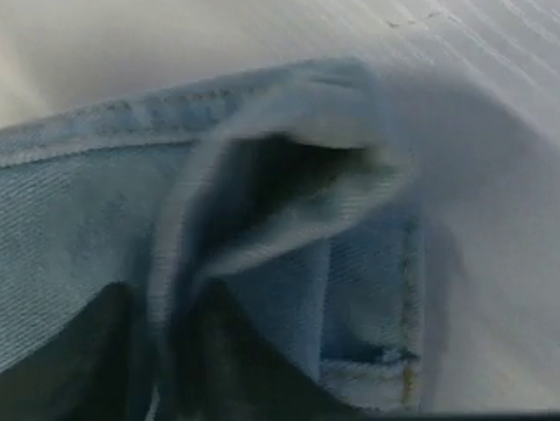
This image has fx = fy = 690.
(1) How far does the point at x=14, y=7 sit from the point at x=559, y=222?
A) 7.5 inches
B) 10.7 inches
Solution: A
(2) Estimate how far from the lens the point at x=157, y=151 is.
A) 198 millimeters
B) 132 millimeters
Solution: B
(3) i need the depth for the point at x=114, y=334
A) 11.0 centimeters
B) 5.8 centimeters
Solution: A
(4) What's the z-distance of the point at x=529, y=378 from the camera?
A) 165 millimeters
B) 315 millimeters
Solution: A
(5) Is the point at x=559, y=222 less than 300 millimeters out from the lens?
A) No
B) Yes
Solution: B
